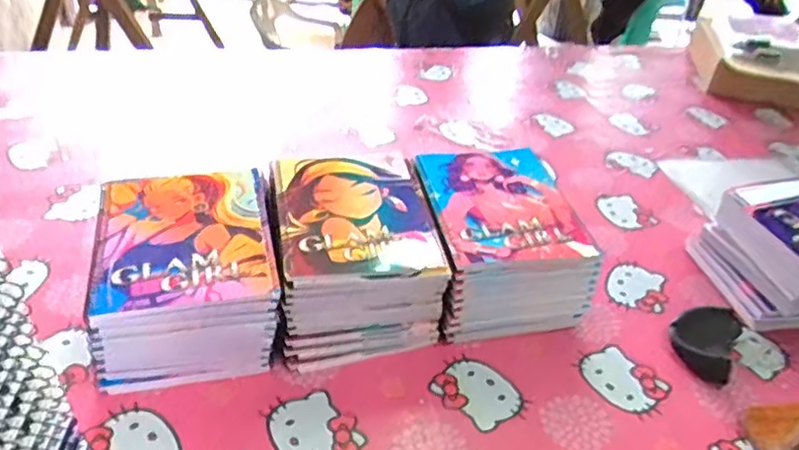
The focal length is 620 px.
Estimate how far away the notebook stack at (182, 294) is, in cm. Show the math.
Opposite edges: (182, 175), (182, 384)
Actual span ~ 21.1 cm
Span in the image = 384 - 175 = 209 px
Depth = focal length * actual span / span in the image = 620 * 21.1 / 209 = 62.6 cm
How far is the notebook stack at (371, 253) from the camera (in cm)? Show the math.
Opposite edges: (346, 157), (346, 364)
Actual span ~ 22.3 cm
Span in the image = 364 - 157 = 207 px
Depth = focal length * actual span / span in the image = 620 * 22.3 / 207 = 66.8 cm
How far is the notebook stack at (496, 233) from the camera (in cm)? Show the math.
Opposite edges: (505, 149), (505, 336)
Actual span ~ 21.3 cm
Span in the image = 336 - 149 = 187 px
Depth = focal length * actual span / span in the image = 620 * 21.3 / 187 = 70.6 cm
